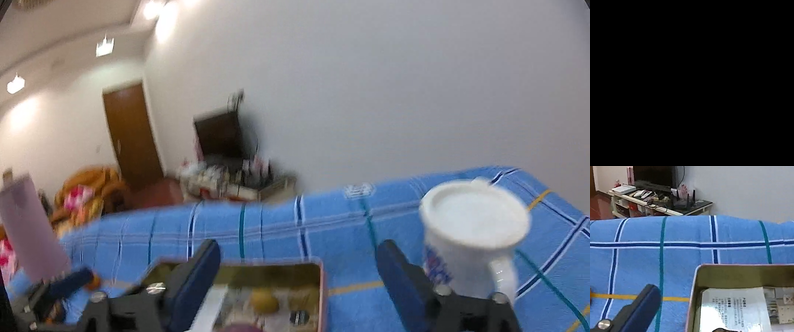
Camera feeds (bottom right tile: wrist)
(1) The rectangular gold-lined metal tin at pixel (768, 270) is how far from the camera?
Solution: It's 207 mm away.
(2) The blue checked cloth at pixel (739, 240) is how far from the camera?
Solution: It's 257 mm away.
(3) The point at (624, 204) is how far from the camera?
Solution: It's 2093 mm away.
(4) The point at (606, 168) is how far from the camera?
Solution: It's 3003 mm away.
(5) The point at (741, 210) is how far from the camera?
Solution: It's 1397 mm away.
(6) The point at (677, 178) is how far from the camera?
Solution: It's 1694 mm away.
